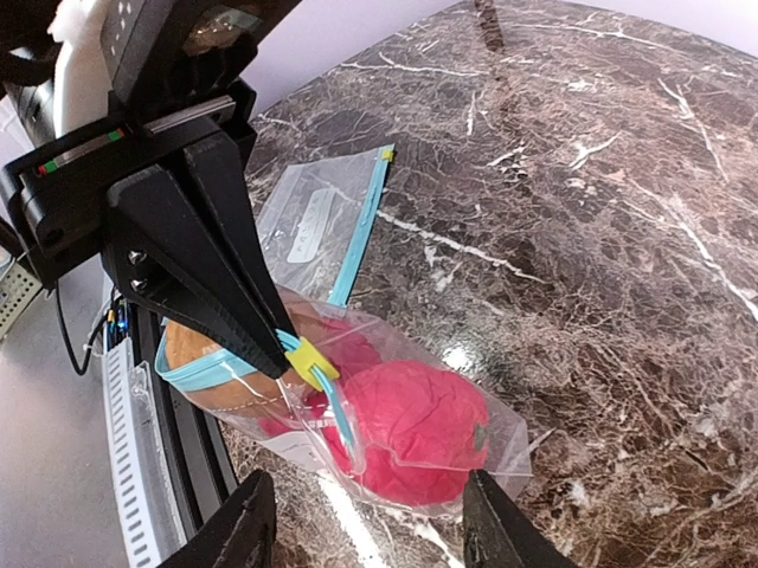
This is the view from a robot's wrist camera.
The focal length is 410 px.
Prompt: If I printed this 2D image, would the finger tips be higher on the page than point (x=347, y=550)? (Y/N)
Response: Y

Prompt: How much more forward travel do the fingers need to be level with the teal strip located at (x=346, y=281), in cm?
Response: 21.9

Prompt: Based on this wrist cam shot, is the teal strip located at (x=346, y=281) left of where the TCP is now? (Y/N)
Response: Y

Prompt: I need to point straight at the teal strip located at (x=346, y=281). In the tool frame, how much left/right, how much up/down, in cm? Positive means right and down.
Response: -1.8, 4.4

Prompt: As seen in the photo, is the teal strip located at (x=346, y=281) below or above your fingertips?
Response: above

